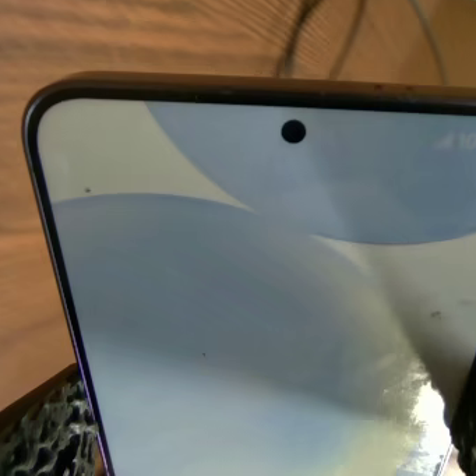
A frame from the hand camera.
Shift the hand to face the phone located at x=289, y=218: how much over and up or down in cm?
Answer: 0.2 right / 4.2 up
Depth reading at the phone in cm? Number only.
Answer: 7.1
